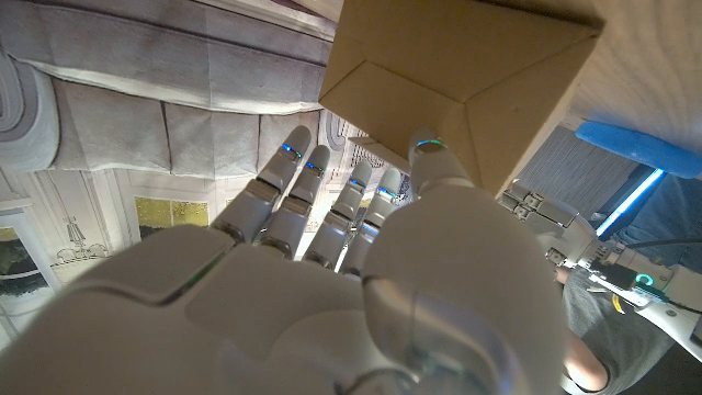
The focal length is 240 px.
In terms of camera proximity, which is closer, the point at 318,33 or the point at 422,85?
the point at 422,85

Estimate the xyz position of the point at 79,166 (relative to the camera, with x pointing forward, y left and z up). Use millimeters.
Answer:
(477, 535, 71)

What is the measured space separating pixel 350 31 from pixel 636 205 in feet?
7.21

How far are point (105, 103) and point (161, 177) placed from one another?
6.02 inches

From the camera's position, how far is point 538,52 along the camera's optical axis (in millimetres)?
109

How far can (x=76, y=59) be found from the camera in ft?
1.33

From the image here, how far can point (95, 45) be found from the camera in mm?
411

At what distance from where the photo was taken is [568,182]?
167.7cm

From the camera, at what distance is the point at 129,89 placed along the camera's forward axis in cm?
45.8

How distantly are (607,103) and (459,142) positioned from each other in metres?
0.20

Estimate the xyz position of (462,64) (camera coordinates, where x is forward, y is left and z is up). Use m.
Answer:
(0.128, -0.058, 0.069)

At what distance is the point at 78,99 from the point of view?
1.419 feet

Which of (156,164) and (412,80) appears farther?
(156,164)

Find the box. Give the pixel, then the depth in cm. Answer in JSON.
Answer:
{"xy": [460, 76], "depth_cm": 13.0}

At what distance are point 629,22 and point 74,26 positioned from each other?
65.6cm

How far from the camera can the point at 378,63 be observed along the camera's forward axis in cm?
15.9

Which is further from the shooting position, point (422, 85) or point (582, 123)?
point (582, 123)

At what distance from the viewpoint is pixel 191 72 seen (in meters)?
0.47
